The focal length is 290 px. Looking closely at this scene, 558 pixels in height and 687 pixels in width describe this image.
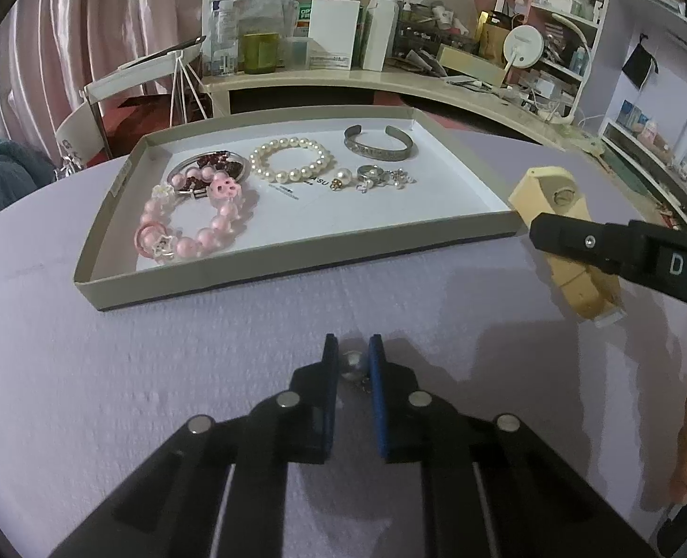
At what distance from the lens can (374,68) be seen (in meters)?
0.573

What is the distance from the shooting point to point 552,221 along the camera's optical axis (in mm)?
108

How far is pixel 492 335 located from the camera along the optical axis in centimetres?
14.1

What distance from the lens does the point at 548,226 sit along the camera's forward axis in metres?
0.109

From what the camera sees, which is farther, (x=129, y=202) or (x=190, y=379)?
(x=129, y=202)

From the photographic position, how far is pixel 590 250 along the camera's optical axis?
3.38 inches

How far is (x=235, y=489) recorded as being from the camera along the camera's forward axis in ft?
0.152

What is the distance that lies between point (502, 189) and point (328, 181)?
0.140 m

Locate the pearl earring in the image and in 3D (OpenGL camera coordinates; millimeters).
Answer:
(352, 360), at (4, -35, -121)

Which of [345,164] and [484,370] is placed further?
[345,164]

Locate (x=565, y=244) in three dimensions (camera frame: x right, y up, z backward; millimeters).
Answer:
(97, 15, -99)

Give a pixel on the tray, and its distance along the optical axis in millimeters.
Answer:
[279,268], 147 millimeters

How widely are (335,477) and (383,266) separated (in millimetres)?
113

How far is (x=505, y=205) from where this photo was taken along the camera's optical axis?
20.0 centimetres

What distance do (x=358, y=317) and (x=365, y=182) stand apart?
0.378ft

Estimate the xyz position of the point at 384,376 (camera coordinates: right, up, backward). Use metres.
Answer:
(0.014, -0.033, -0.093)

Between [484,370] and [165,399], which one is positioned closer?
[165,399]

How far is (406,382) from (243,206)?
0.156 metres

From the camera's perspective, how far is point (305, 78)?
1.561 feet
